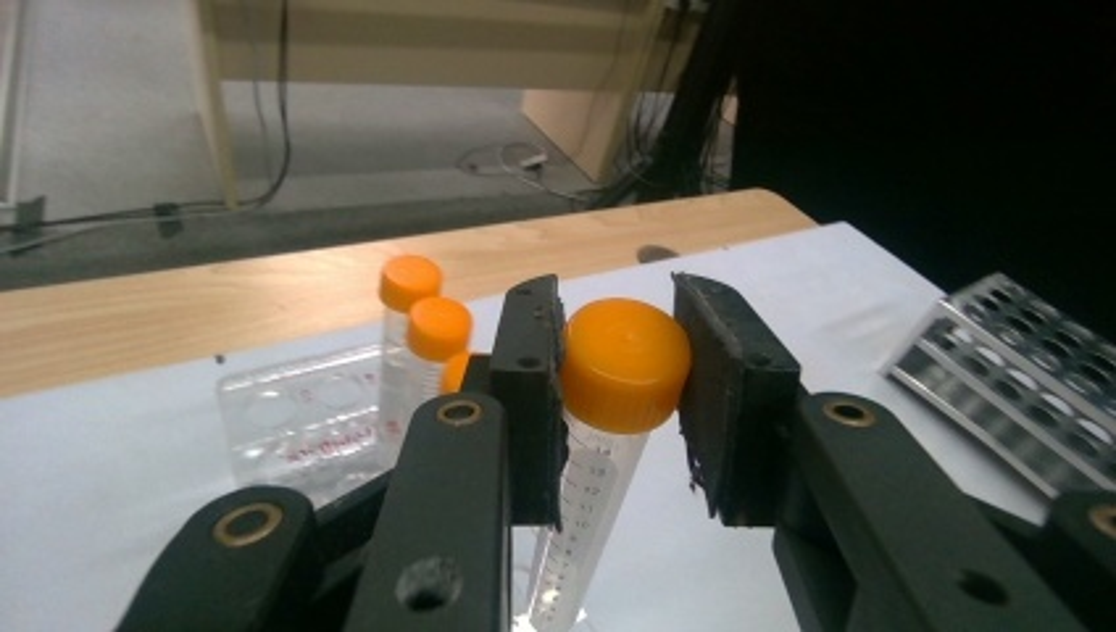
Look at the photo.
If a hand at the photo's centre reaches for the perforated metal rack located at (1009, 367), does it go right or left?
Right

Which way, left or right, should the perforated metal rack located at (1009, 367) be pushed, as seen from the camera, to bring it to the middle of the picture?
Left

